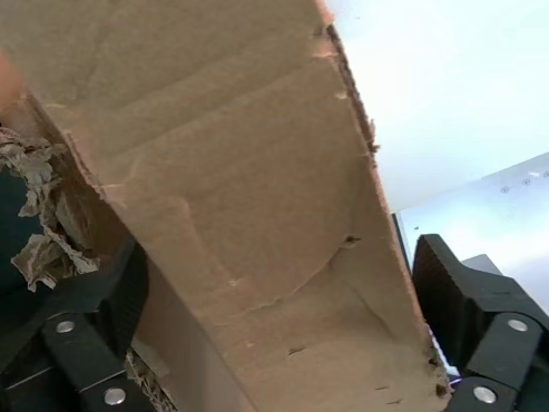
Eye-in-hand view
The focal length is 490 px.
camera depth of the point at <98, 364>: 0.094 m
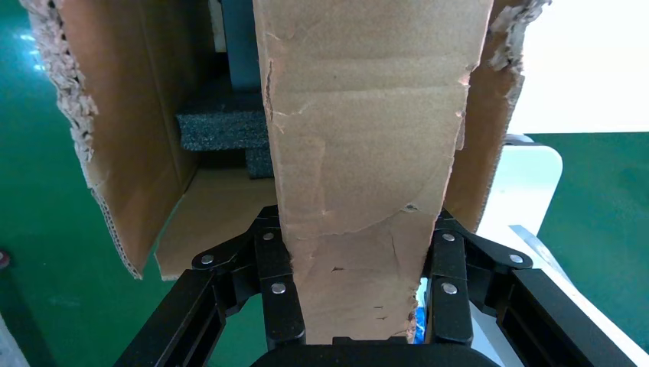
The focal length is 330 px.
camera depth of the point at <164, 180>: 0.335 m
